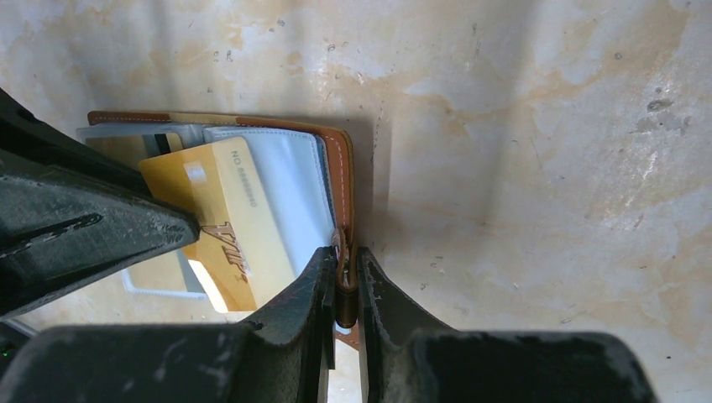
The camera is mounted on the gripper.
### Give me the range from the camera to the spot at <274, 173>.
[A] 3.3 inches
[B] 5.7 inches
[B]

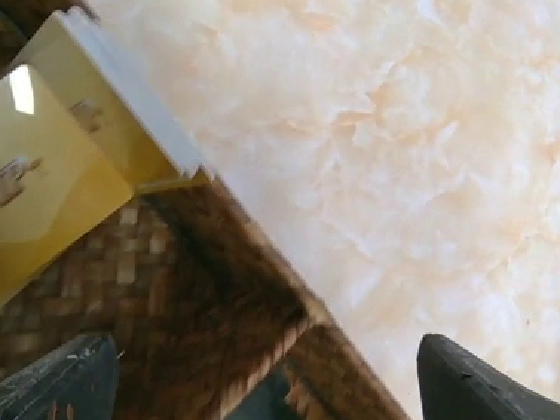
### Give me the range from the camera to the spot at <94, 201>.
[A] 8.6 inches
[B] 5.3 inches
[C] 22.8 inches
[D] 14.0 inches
[A]

